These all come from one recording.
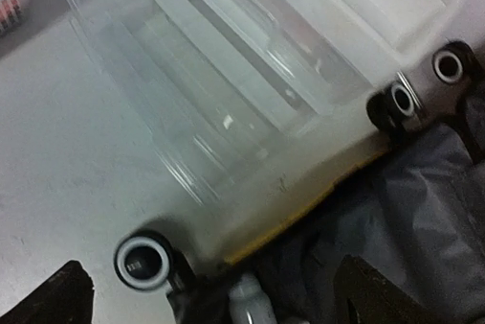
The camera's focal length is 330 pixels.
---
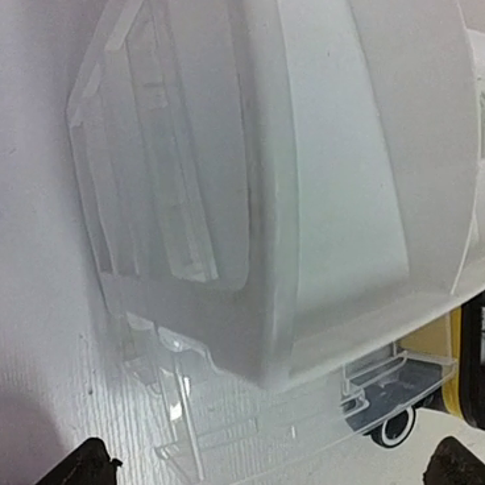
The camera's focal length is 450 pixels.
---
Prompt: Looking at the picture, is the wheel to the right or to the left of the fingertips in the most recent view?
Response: Right

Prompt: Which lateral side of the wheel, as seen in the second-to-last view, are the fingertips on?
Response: Right

